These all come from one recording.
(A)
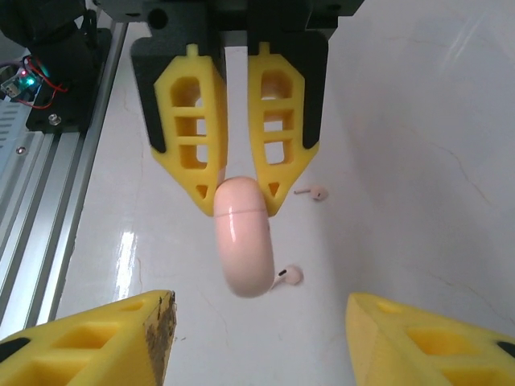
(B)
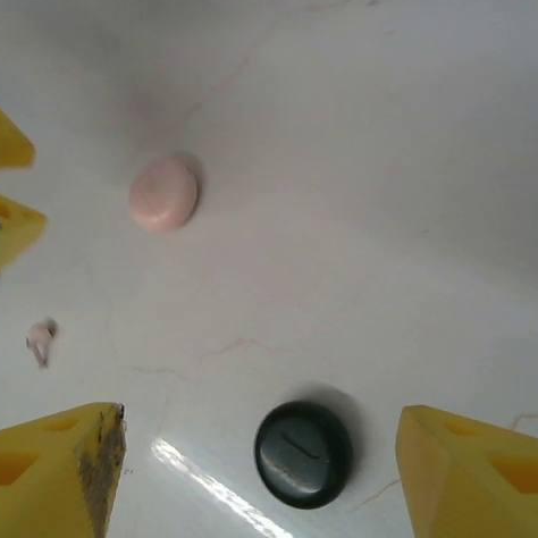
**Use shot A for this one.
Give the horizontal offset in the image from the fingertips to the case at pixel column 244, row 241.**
Left: 0.6 centimeters.

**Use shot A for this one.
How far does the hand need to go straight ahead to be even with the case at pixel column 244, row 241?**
2.0 centimeters.

